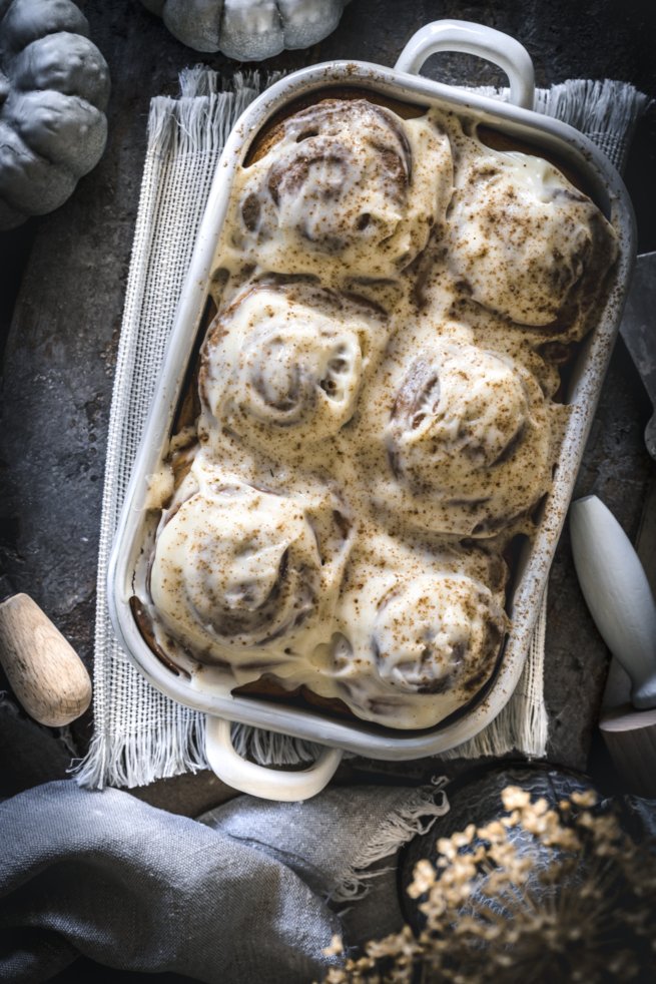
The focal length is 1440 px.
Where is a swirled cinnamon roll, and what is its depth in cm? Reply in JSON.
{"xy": [345, 191], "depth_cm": 61.6}
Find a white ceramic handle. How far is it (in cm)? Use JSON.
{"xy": [474, 46], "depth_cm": 63.1}
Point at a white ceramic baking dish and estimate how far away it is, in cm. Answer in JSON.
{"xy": [180, 358], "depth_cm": 64.5}
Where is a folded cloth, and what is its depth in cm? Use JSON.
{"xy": [148, 322], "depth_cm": 70.3}
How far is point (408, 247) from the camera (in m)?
0.63
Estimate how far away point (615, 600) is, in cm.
67.8
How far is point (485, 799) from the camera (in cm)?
67.5
